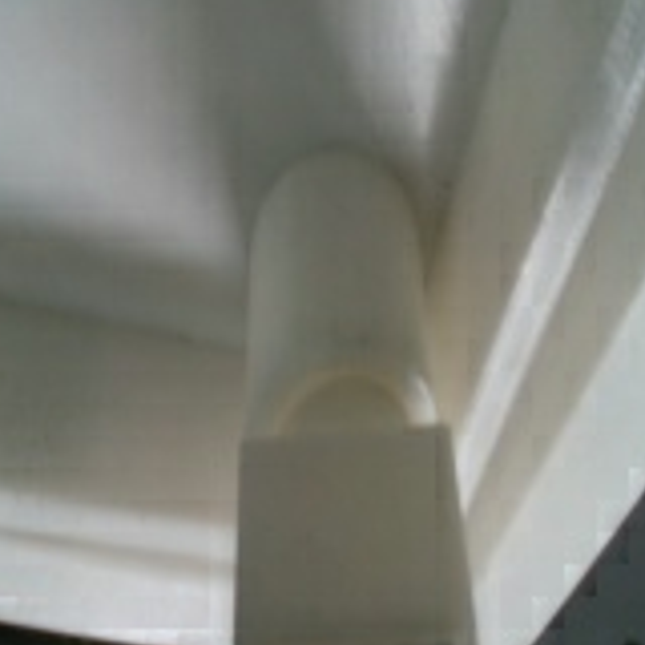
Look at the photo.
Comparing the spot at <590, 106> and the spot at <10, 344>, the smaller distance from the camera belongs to the spot at <590, 106>.
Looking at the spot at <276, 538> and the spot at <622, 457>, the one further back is the spot at <622, 457>.
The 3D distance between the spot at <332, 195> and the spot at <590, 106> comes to 4.2 centimeters.
